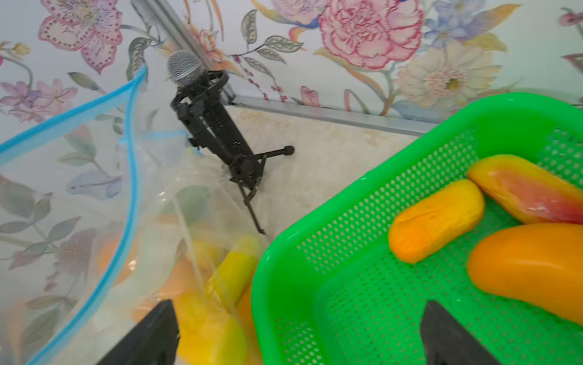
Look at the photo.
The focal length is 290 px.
front-most of point <282, 360>, point <258, 40>: point <282, 360>
camera proximity point <466, 333> vs point <312, 340>: point <466, 333>
camera depth of point <82, 50> (cm): 53
depth gap point <569, 72> vs point <555, 244> (cm): 5
